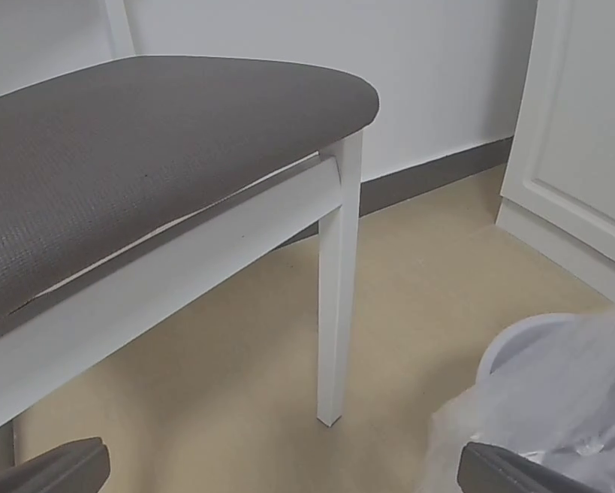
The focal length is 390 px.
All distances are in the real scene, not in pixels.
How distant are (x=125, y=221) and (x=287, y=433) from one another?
17.57 inches

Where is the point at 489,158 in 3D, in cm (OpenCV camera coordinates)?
(56.1, -27.0, 112.9)

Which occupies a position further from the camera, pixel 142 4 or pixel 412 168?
pixel 412 168

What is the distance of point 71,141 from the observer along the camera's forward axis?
179 millimetres

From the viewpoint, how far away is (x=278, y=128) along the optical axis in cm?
19.7

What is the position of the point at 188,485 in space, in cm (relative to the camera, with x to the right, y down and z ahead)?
(-14.9, 30.6, 43.3)

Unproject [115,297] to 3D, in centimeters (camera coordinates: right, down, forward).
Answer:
(-9.4, 2.5, 17.6)

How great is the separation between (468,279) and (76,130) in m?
0.731

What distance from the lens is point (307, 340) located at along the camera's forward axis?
634mm

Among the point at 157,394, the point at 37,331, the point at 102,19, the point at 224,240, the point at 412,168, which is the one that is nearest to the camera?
the point at 37,331

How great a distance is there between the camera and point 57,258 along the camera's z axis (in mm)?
125

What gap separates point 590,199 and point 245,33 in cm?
69.8

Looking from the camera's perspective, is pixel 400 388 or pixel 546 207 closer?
pixel 400 388

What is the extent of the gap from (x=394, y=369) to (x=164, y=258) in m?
0.481

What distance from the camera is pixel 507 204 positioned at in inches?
33.55

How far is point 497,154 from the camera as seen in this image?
114.0cm

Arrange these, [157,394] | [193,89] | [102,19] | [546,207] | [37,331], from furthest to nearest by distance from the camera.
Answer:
[546,207]
[157,394]
[102,19]
[193,89]
[37,331]

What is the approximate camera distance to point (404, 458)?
1.526 feet

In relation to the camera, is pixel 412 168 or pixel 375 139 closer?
pixel 375 139

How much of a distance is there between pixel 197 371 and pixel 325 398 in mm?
226

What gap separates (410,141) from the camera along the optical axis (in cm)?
90.6

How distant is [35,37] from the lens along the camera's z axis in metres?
0.402

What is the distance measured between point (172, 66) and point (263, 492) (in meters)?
0.493
